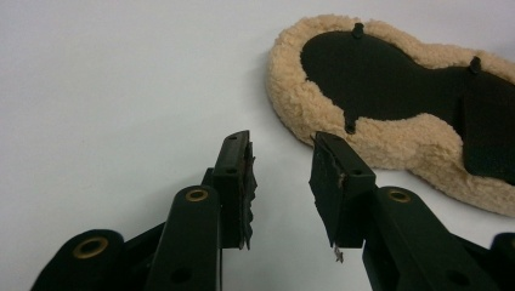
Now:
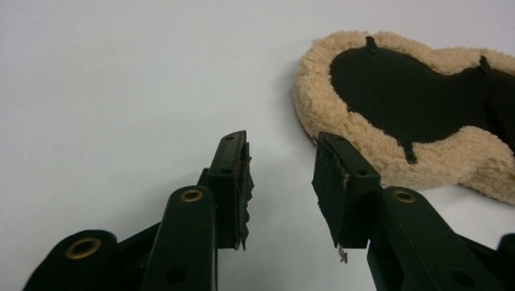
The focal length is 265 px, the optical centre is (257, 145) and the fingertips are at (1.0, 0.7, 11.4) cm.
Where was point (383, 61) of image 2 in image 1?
[366, 47]
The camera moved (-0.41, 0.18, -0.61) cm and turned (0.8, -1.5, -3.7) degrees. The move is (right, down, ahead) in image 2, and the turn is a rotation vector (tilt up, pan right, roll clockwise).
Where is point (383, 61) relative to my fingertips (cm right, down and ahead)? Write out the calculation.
Same point in image 1: (366, 47)
Lens distortion: small
Corrected for the turn = (366, 47) rotated by (-0.8, 1.5, 3.7) degrees = (380, 58)
Disparity in x = 380 − 383 = -3 px, too small to triangulate
Depth ≈ 18.9 cm
Right of the camera = (x − centre x) × depth / focal length = (383 − 257) × 18.9 / 265 = 9.0 cm
Down from the camera = (y − centre y) × depth / focal length = (61 − 145) × 18.9 / 265 = -6.0 cm
Offset = (right, down, depth) − fingertips = (9.0, -6.0, 18.9) − (1.0, 0.7, 11.4) = (8.0, -6.7, 7.5) cm
Is that point where the fingertips would close? no
